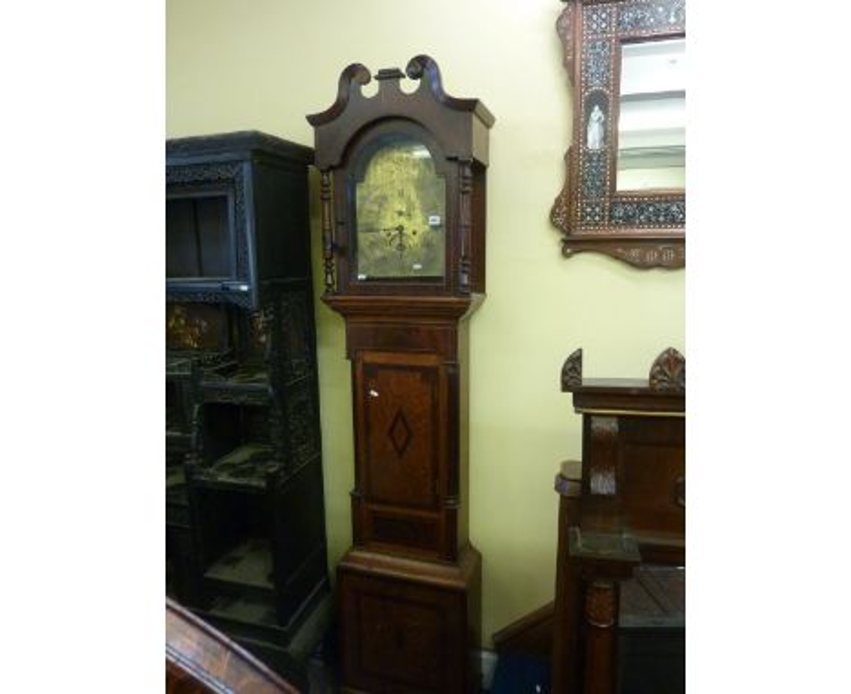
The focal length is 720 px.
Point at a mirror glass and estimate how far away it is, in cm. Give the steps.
Location: (651, 117)
Edges: (650, 188), (655, 42)
Apparent size = √((655 − 650)² + (188 − 42)²) = 146 px
True size ≈ 46.2 cm
Depth = focal length × true size / apparent size = 720 × 46.2 / 146 = 227.8 cm
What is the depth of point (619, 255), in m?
2.358
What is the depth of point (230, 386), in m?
2.454
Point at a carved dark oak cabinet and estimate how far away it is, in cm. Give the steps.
Location: (242, 391)
Edges: (231, 133), (260, 656)
Apparent size = √((260 − 231)² + (656 − 133)²) = 524 px
True size ≈ 187.5 cm
Depth = focal length × true size / apparent size = 720 × 187.5 / 524 = 257.6 cm
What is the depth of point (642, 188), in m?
2.308
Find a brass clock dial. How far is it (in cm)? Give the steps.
Location: (400, 213)
Edges: (399, 277), (402, 137)
Apparent size = √((402 − 399)² + (277 − 137)²) = 140 px
True size ≈ 44.9 cm
Depth = focal length × true size / apparent size = 720 × 44.9 / 140 = 230.9 cm
